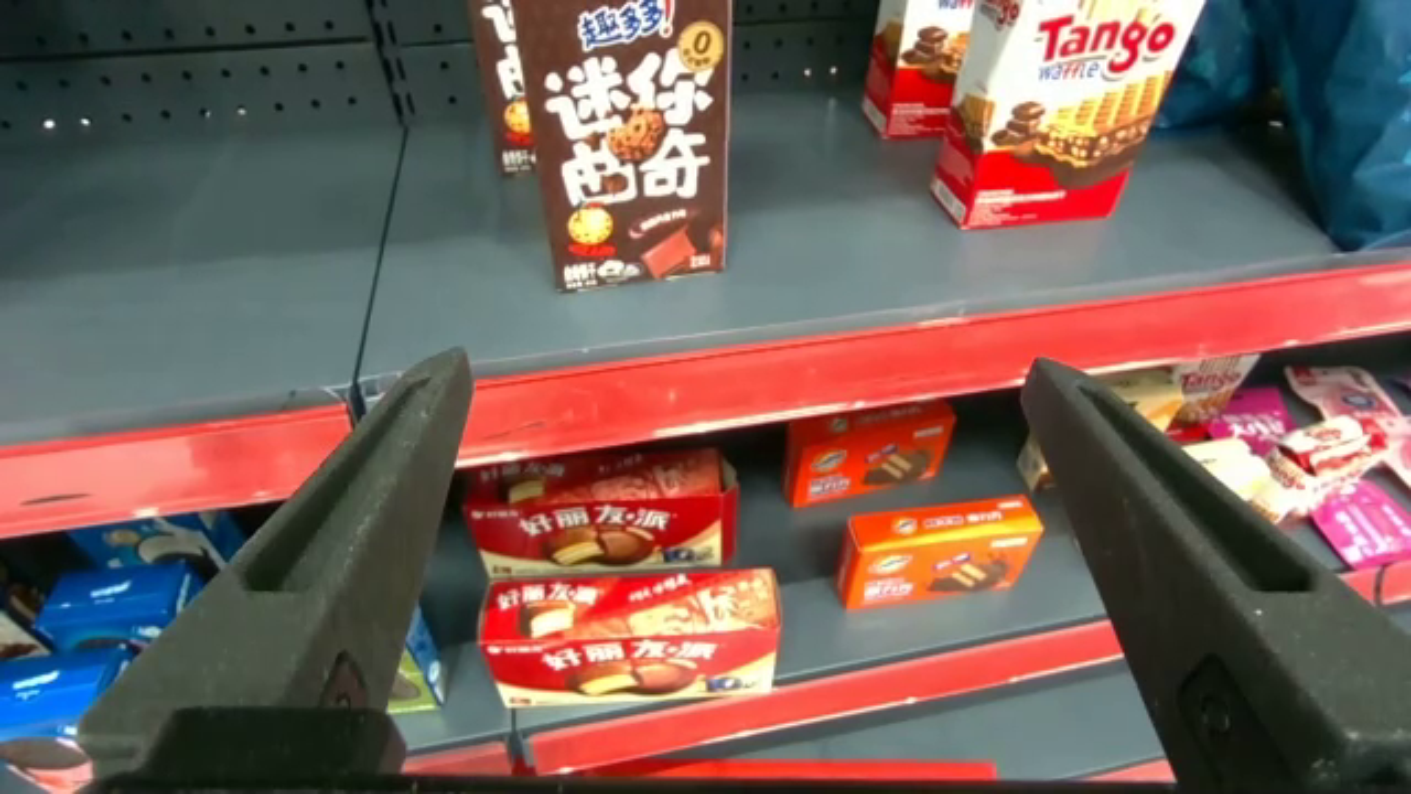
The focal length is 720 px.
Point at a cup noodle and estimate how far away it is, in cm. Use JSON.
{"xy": [1070, 58], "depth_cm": 36.8}
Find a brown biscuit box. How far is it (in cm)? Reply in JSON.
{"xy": [625, 56], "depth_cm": 31.0}
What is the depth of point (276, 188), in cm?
45.2
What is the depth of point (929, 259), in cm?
39.9
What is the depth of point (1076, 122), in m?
0.395
